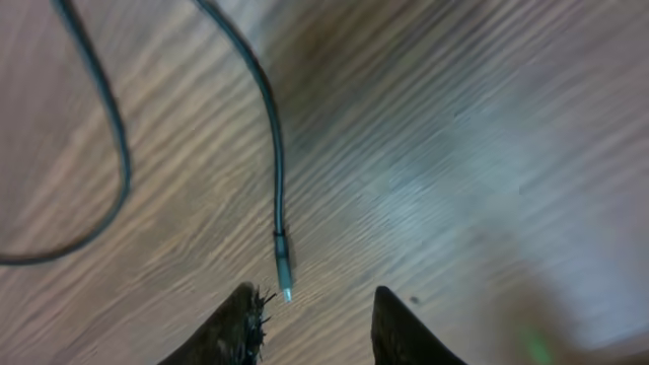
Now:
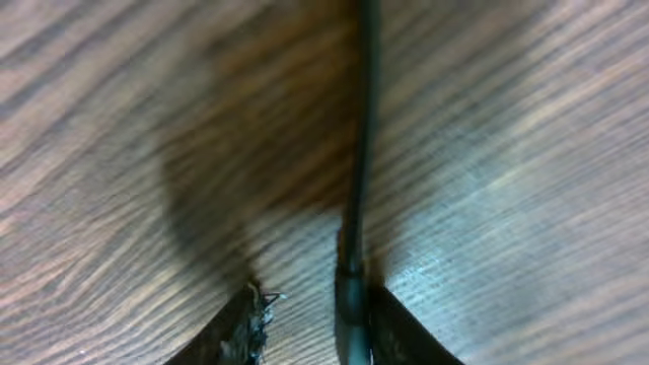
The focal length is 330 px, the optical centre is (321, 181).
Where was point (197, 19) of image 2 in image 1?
[227, 126]
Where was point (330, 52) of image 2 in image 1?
[286, 131]
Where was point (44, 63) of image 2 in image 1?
[167, 150]
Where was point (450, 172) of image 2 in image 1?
[357, 175]
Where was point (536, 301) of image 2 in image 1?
[427, 237]
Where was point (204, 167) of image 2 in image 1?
[239, 186]
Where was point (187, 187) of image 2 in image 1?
[233, 195]
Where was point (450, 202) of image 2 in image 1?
[361, 189]
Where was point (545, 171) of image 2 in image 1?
[405, 170]
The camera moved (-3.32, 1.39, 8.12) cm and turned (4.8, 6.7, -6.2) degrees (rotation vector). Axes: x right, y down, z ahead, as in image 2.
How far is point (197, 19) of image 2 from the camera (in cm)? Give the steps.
In image 1: (227, 126)
Lens distortion: small
Corrected for the turn = (227, 126) rotated by (-4.8, -6.7, 6.2) degrees = (190, 140)
Shift in y = 140 - 19 = 121 px
Pixels from centre = 140 - 181 = -41 px
Depth = (focal length * move down - pixels from centre * move ahead) / shift = (330 * 1.39 - (-41) * 8.12) / 121 = (458.7 - (-332.92)) / 121 = 791.62 / 121 = 6.5 cm
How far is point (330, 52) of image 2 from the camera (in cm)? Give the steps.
In image 1: (286, 131)
Lens distortion: small
Corrected for the turn = (286, 131) rotated by (-4.8, -6.7, 6.2) degrees = (251, 153)
Shift in y = 153 - 52 = 101 px
Pixels from centre = 153 - 181 = -28 px
Depth = (focal length * move down - pixels from centre * move ahead) / shift = (330 * 1.39 - (-28) * 8.12) / 101 = (458.7 - (-227.36)) / 101 = 686.06 / 101 = 6.8 cm
